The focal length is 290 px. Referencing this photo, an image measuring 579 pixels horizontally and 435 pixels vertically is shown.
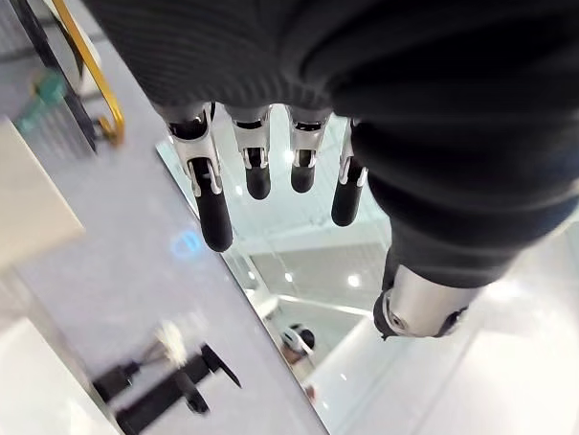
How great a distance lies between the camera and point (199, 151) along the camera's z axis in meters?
0.12

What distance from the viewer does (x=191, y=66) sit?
68mm

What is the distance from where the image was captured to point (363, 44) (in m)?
0.05

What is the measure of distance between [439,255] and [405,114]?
48 mm

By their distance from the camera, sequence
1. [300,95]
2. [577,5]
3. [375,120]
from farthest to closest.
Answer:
[300,95], [375,120], [577,5]

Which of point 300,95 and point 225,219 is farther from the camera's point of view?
point 225,219

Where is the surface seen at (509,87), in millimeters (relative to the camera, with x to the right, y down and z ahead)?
(34, -20, 45)

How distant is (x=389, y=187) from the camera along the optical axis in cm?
6.9

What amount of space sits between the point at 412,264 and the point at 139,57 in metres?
0.09

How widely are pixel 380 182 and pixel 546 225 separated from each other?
42mm

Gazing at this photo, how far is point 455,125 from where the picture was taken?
0.05m

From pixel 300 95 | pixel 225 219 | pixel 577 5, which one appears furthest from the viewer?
pixel 225 219

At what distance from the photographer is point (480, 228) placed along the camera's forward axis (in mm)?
74

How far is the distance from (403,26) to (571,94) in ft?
0.09

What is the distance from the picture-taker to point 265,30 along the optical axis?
0.183 feet

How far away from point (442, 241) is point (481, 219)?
1.0 cm

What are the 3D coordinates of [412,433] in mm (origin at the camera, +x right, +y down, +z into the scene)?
(385, 673, 871)

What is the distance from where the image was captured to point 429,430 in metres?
0.89

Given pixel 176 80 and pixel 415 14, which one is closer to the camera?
pixel 415 14

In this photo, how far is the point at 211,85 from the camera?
73 mm

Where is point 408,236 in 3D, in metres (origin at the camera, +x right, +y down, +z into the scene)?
(0.031, 0.005, 0.075)

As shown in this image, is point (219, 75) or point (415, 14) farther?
point (219, 75)
